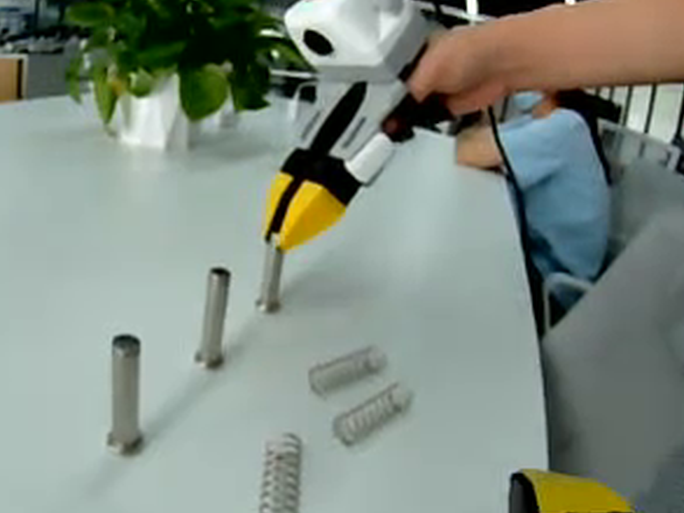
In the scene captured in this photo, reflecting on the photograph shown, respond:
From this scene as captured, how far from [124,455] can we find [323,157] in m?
0.231

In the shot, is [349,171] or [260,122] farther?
[260,122]

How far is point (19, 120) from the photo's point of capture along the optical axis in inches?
31.22

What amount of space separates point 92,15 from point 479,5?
6.283 m

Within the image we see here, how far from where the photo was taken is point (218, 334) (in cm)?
26.0

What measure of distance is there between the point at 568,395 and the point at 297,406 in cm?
20.4

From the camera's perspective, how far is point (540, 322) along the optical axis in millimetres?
1181

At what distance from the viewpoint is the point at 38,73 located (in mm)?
3797

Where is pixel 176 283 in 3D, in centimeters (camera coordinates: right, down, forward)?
(-12.1, 2.0, 34.7)

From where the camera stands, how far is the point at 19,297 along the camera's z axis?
0.275 metres

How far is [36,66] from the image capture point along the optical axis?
3.757 m

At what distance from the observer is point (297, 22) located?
29.2 centimetres

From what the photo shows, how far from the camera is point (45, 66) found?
12.539 ft

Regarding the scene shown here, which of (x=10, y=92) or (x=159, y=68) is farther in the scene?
(x=10, y=92)

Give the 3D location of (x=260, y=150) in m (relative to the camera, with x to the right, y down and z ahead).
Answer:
(-0.138, -0.186, 0.842)

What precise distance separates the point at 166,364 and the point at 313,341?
0.326 ft

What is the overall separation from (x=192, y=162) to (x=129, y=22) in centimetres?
24.0

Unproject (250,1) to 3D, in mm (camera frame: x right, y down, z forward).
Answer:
(-123, -402, 694)

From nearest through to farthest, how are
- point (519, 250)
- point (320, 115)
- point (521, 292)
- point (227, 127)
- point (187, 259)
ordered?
point (320, 115) < point (187, 259) < point (521, 292) < point (519, 250) < point (227, 127)

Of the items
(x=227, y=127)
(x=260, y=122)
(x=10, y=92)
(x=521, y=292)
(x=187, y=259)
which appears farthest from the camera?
(x=10, y=92)

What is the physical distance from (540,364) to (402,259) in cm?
18.3

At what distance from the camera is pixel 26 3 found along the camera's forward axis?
483.0 centimetres

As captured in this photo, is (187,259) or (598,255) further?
(598,255)
